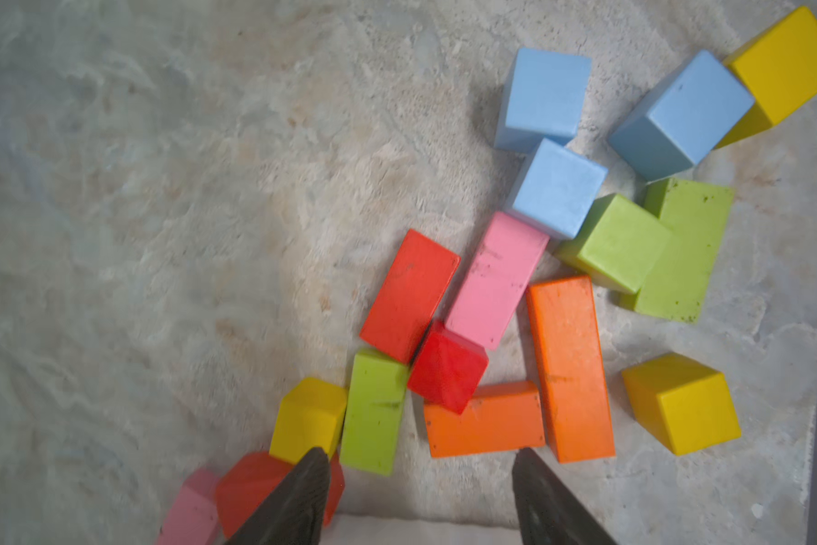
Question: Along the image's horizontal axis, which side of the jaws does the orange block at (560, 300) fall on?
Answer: right

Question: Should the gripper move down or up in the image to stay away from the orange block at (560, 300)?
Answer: down

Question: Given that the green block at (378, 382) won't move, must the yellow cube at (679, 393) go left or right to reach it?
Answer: left

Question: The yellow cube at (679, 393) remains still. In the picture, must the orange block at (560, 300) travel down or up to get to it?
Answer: down

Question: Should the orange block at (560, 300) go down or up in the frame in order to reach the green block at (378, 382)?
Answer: down

